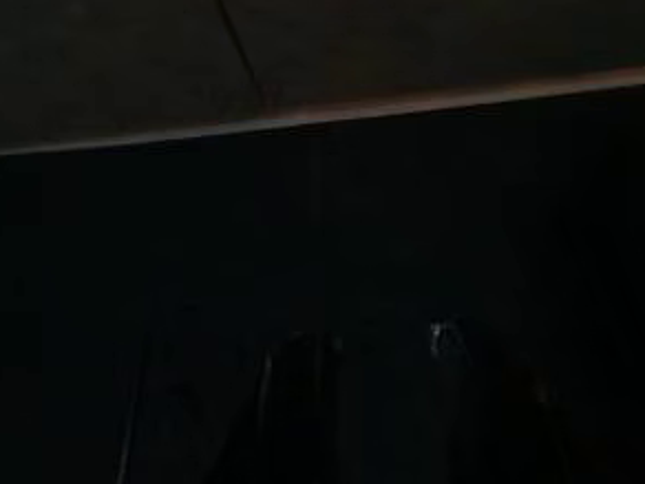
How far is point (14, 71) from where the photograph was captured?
0.522 metres

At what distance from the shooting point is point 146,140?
2.330 feet

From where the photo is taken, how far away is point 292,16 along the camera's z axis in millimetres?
484

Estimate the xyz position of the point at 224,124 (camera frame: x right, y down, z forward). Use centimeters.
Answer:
(-7.5, -9.0, 68.6)

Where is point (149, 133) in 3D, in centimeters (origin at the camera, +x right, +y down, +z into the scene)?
(-13.3, -8.4, 69.4)

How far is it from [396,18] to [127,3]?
0.497 feet

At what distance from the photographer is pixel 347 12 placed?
19.09 inches

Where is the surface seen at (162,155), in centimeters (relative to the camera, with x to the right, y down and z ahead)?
(-12.8, -6.9, 72.2)

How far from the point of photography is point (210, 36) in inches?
19.78

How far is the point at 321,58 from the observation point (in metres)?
0.553

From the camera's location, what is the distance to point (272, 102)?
2.108ft

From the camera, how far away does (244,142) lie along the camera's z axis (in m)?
0.723

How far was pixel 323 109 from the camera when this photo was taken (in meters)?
0.673
